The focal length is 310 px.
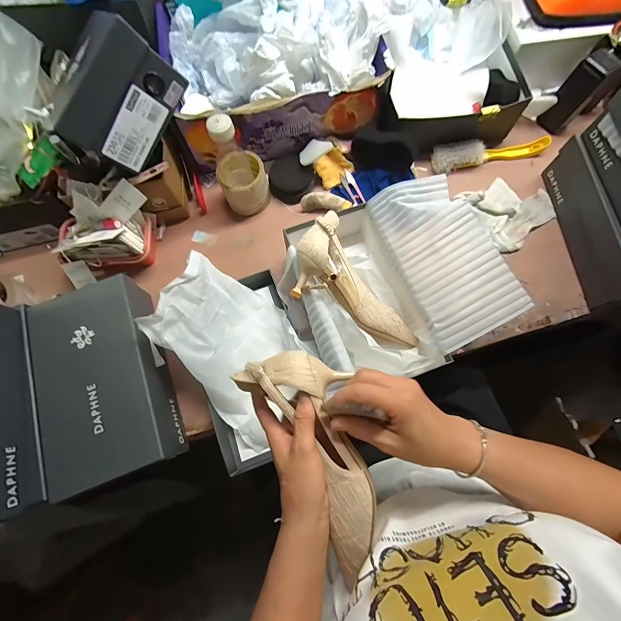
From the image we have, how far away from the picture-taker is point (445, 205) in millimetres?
470

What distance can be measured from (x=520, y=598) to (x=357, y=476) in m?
0.14

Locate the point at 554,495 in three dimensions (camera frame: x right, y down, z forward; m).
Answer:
(0.224, 0.170, 0.289)

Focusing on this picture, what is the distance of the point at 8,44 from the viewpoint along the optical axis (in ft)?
1.68

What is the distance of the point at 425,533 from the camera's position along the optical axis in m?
0.31

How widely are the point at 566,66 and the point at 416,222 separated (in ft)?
1.69

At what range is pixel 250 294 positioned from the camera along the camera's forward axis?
55.8 centimetres

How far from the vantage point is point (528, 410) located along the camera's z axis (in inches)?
30.60

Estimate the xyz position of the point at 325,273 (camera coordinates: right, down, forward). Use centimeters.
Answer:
(2.3, -5.5, 46.4)

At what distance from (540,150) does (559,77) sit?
0.552 feet

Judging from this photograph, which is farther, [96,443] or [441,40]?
[441,40]

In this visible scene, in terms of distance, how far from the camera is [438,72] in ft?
2.10

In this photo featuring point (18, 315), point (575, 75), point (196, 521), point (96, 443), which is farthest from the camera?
point (196, 521)

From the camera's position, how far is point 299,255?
47.4 centimetres

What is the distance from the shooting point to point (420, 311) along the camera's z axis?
1.574 ft

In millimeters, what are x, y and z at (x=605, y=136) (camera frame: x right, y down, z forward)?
(462, -273, 493)

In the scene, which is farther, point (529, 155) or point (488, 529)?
point (529, 155)

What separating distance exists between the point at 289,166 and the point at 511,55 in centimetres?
47.1

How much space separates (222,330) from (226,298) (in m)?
0.06

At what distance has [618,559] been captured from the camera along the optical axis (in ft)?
0.67

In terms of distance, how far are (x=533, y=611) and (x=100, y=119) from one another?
25.80 inches

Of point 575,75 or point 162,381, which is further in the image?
point 575,75

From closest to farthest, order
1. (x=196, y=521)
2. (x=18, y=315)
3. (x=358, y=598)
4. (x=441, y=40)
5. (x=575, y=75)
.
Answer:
(x=358, y=598) → (x=18, y=315) → (x=575, y=75) → (x=441, y=40) → (x=196, y=521)
